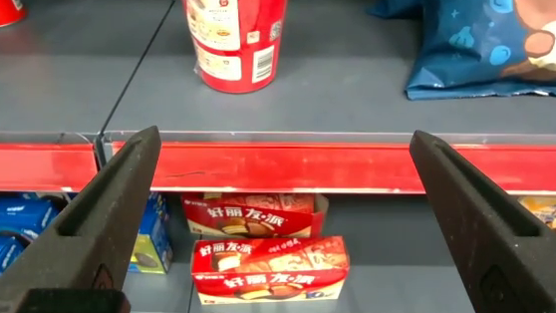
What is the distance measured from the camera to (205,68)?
0.28 metres

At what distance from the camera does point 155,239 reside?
0.55 m

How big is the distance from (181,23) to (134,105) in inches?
6.44

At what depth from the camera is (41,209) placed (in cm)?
52.8

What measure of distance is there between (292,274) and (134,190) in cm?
46.8

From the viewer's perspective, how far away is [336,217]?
69.8cm

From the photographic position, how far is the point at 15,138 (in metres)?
0.25

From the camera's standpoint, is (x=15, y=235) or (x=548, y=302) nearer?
(x=548, y=302)

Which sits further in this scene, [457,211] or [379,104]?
[379,104]

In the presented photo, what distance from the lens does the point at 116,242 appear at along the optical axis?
84 mm

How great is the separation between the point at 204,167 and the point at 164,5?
0.29m

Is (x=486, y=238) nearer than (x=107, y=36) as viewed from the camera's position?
Yes

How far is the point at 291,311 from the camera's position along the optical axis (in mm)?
587

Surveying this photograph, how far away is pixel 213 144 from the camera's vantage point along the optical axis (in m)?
0.25

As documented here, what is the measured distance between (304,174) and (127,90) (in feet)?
0.60

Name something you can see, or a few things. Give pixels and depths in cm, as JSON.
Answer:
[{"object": "noodle bowl", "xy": [231, 24], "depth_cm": 23.9}]

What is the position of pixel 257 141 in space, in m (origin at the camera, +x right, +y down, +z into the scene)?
(-0.017, -0.013, 0.261)

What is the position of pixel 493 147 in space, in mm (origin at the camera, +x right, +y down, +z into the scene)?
(168, -8, 258)
